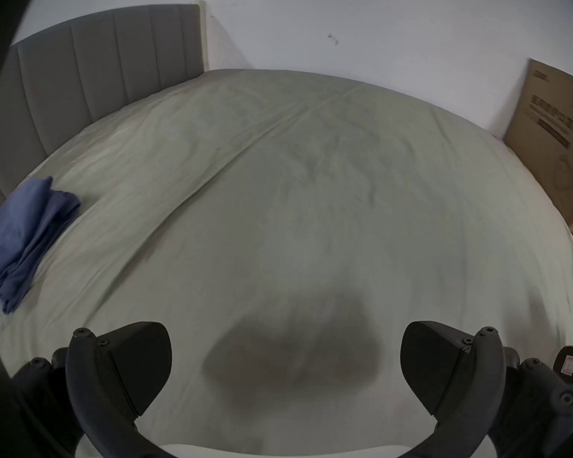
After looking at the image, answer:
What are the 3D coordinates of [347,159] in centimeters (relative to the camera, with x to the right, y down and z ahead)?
(7.5, -8.5, 24.1)

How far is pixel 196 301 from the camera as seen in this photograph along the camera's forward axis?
125 millimetres

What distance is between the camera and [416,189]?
21.3 cm

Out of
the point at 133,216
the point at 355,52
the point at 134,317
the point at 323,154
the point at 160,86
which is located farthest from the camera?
the point at 355,52

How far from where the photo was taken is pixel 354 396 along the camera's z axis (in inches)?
3.60

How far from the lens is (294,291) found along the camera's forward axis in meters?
0.134

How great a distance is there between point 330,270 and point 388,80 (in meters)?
0.905

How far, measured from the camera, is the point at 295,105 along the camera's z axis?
367 millimetres

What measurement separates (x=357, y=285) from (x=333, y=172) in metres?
0.130

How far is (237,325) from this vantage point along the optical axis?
0.118 meters

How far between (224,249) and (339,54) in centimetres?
90.7

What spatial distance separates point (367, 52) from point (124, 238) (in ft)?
3.149

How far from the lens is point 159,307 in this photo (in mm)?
118

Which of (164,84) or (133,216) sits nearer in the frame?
(133,216)

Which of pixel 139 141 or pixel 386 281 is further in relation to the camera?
pixel 139 141

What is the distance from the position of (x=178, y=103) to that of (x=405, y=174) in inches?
19.07

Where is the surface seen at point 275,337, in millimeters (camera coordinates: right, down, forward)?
(-6, 64, 114)

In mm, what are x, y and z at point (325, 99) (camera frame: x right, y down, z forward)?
(90, -299, 419)

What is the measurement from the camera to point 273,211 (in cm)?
17.9

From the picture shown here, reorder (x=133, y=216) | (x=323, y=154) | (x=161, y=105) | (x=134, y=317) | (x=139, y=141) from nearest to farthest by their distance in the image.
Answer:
(x=134, y=317) → (x=133, y=216) → (x=323, y=154) → (x=139, y=141) → (x=161, y=105)

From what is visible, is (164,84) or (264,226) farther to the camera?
(164,84)

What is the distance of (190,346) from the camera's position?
105mm

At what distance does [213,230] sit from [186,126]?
0.240 meters
